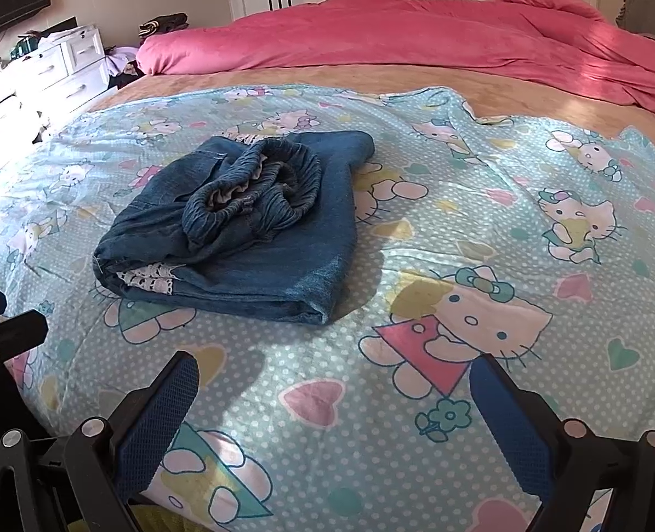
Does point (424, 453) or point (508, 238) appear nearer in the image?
point (424, 453)

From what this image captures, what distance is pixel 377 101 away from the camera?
44.7cm

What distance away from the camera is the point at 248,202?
0.221 metres

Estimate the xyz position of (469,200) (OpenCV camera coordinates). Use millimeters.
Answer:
(125, -57, 275)

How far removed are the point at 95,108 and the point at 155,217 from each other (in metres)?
0.822

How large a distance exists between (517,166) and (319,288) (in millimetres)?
272

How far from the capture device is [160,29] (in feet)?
5.477

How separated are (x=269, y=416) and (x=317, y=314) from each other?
2.50 inches

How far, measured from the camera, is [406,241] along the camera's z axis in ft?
0.770

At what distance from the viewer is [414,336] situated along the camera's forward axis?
17.8 cm

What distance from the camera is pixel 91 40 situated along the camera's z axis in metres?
1.098

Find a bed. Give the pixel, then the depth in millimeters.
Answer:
(529, 253), 219 millimeters

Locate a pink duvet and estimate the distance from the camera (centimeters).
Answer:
(420,40), 60.2 centimeters

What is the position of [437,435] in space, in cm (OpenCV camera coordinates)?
(5.2, 8.1, 14.0)

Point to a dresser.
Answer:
(63, 62)

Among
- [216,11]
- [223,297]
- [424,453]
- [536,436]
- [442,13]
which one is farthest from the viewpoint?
[216,11]

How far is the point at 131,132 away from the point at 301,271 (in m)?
0.483

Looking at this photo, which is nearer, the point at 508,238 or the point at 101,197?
the point at 508,238

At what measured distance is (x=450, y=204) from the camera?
270 millimetres

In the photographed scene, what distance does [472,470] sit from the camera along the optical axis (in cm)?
12.6
